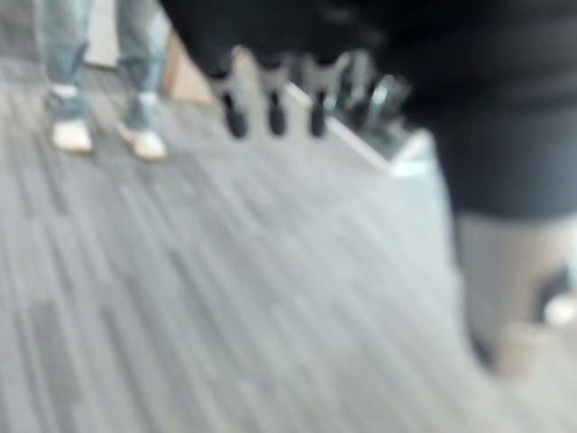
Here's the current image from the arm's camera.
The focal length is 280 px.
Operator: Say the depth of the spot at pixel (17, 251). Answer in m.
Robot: Roughly 0.614 m.
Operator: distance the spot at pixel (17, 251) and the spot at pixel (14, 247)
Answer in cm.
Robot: Approximately 1.2 cm.
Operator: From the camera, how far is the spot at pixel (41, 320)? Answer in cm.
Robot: Its depth is about 54.7 cm.
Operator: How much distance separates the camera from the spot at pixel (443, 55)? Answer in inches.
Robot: Depth: 2.8 in.
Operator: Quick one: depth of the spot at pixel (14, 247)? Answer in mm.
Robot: Its depth is about 617 mm.
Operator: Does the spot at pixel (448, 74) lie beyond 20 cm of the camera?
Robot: no
